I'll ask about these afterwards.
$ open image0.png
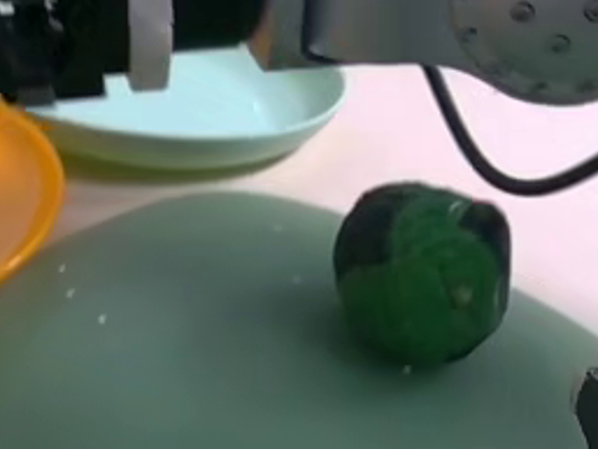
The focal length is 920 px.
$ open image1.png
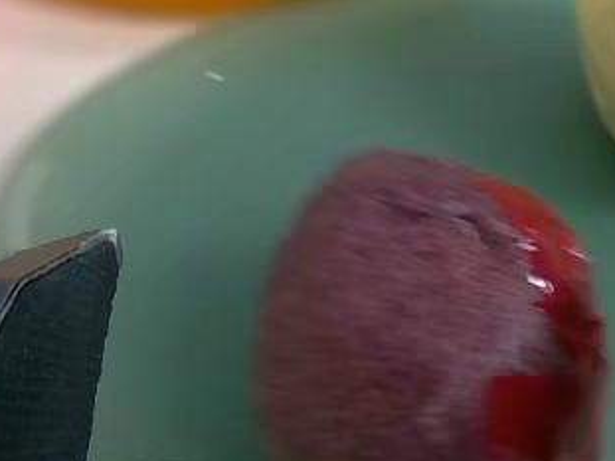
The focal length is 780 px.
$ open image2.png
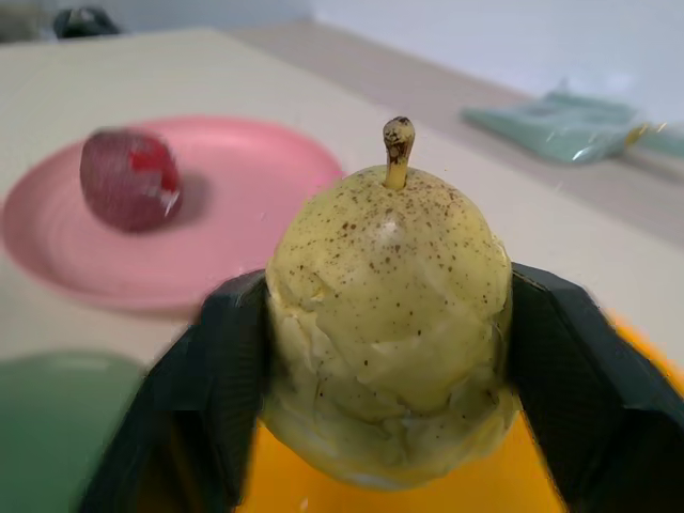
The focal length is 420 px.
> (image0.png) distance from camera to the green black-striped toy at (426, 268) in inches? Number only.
10.8
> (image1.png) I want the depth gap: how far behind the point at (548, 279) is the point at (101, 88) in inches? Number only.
3.4
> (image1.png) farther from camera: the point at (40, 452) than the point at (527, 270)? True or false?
False
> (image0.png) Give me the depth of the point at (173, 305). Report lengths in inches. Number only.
11.9
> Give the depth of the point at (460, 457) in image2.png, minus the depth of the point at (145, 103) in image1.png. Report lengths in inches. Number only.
-4.3
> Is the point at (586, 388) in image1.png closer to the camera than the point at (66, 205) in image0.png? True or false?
True
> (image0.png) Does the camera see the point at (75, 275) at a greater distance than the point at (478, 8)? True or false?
True
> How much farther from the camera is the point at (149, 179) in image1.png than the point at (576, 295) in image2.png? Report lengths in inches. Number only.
3.9
